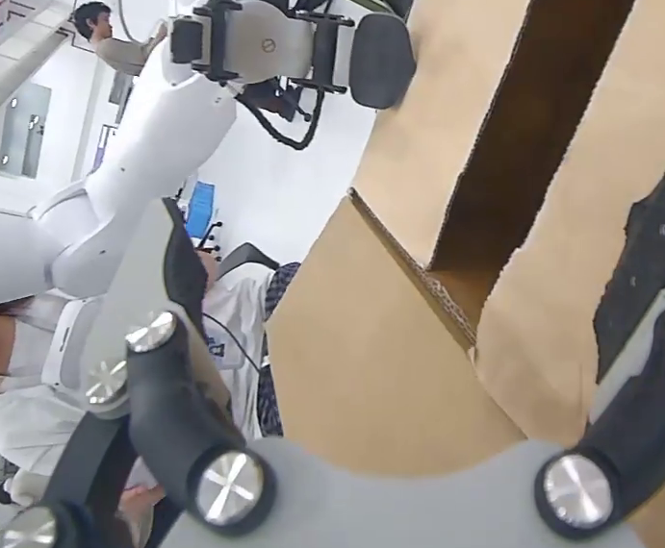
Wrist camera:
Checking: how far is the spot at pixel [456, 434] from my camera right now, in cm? About 18.9 centimetres from the camera.
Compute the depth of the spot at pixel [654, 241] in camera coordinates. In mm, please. The spot at pixel [654, 241] sits about 81 millimetres away.
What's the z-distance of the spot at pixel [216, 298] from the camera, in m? About 1.121 metres from the camera.
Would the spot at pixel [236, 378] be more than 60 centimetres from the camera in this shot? yes
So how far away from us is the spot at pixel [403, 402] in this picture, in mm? It's roughly 219 millimetres from the lens.
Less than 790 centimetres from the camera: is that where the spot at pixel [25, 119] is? yes
